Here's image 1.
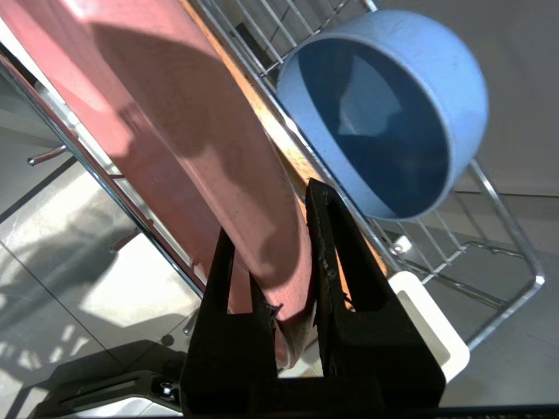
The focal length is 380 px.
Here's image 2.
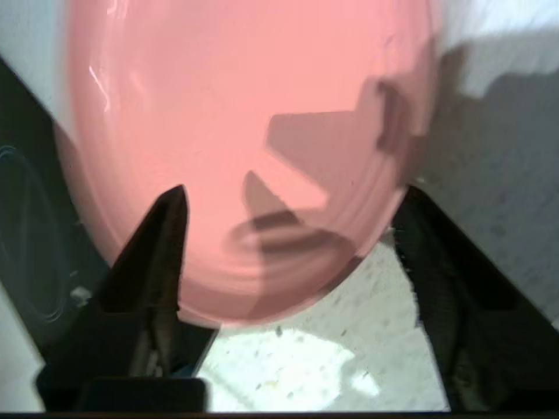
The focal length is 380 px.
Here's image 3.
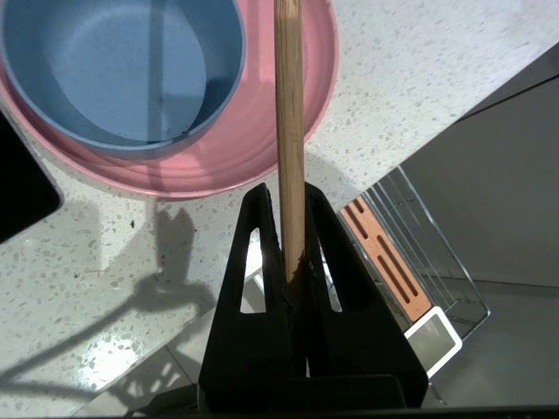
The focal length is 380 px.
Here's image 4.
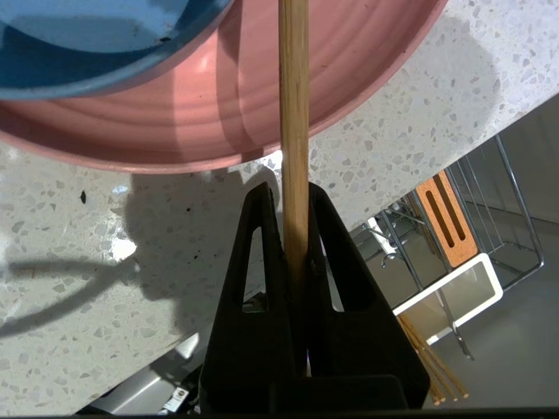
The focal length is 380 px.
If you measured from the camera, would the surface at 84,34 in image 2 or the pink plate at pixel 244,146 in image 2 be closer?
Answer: the pink plate at pixel 244,146 in image 2
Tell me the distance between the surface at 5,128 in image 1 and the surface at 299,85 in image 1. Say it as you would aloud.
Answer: three hundred sixty-nine millimetres
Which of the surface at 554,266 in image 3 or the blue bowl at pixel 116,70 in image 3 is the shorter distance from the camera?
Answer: the blue bowl at pixel 116,70 in image 3
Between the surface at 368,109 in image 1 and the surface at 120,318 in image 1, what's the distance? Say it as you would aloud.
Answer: five hundred ninety-eight millimetres
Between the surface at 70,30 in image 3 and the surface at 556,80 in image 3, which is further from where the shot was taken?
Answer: the surface at 556,80 in image 3
